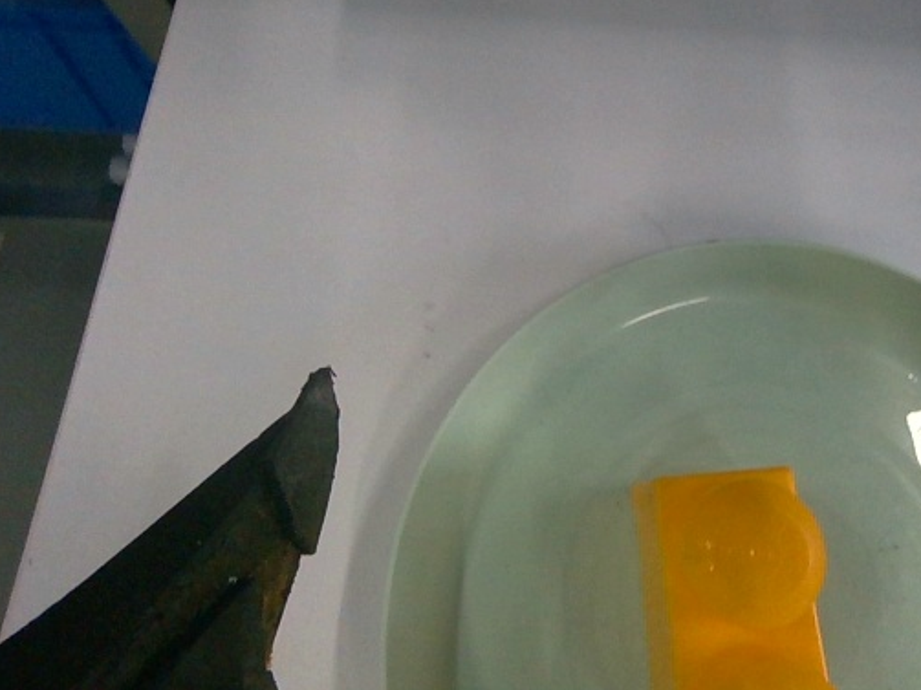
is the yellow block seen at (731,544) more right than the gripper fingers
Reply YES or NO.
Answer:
YES
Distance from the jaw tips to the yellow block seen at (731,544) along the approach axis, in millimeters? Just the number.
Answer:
13
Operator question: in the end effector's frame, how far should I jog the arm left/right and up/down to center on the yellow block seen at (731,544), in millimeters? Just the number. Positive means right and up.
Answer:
(21, -40)
